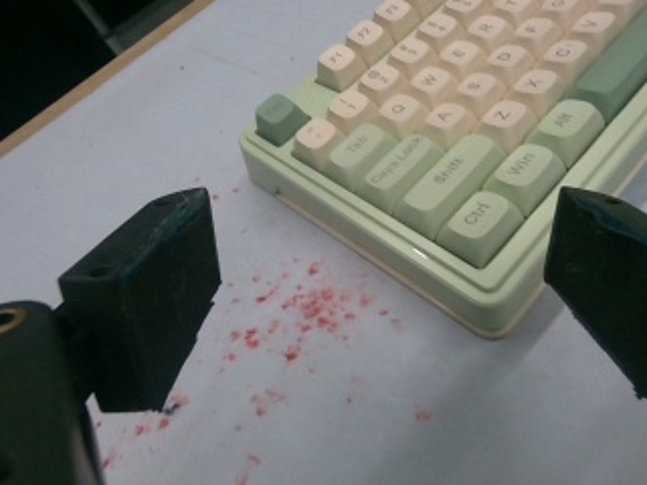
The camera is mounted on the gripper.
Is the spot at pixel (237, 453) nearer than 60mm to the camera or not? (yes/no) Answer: no
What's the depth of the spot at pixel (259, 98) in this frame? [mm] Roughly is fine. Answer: 279
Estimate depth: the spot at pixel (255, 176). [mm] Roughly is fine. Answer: 218
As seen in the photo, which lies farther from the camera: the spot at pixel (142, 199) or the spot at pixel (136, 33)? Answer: spot at pixel (136, 33)
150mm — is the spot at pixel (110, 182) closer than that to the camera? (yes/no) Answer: no
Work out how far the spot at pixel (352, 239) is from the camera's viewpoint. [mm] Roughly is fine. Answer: 169
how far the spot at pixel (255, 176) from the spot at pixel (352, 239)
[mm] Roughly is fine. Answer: 73
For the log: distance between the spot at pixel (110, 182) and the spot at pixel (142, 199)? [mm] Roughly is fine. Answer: 40
